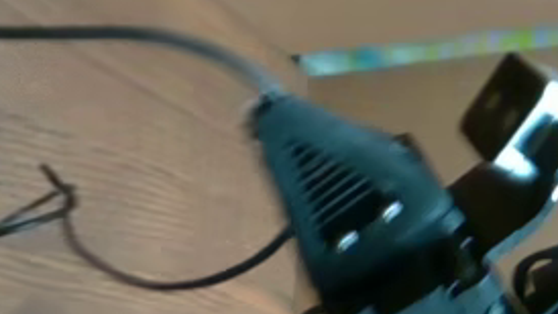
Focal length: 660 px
[request] What is the range offset of the surface at [235, 312] behind the surface at [137, 300]?
1: 17.4 centimetres 2: 5.0 centimetres 3: 9.4 centimetres 4: 2.7 centimetres
[reply] 1
[request] Could you estimate how far the surface at [420, 92] is from the camera?
1: 31.7 centimetres 2: 105.2 centimetres 3: 70.5 centimetres 4: 47.2 centimetres
[reply] 2
[request] What's the depth of the surface at [184, 117] in this frame?
1: 164.6 centimetres 2: 232.0 centimetres 3: 116.7 centimetres 4: 82.8 centimetres
[reply] 4
[request] Who is nearer to the camera, the surface at [269, 262] or the surface at [102, 107]?
1: the surface at [102, 107] 2: the surface at [269, 262]
[reply] 1
[request] Guess how far the surface at [526, 158] is from the lens.
1: 44.7 centimetres 2: 25.9 centimetres
[reply] 2
[request] How long would a straight line from the surface at [269, 262] to the surface at [137, 300] be?
1: 43.7 centimetres 2: 30.0 centimetres 3: 92.7 centimetres 4: 63.7 centimetres
[reply] 2
